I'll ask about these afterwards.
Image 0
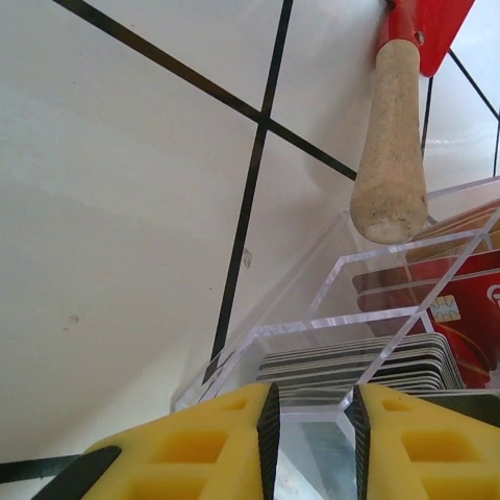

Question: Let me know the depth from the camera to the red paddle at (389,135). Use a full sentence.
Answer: Looking through the camera, the red paddle at (389,135) is about 128 millimeters away.

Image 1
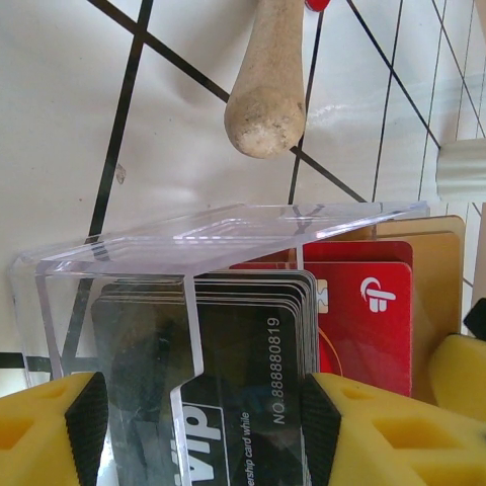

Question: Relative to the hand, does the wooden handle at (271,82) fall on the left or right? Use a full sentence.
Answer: Relative to my fingers, the wooden handle at (271,82) is on my right.

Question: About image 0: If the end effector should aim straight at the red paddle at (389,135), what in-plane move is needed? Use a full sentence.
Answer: In the plane normal to the approach direction, the tool must move to align with the red paddle at (389,135) by 23 millimeters right and 48 millimeters up.

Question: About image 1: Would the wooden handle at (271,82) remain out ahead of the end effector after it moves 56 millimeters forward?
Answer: no

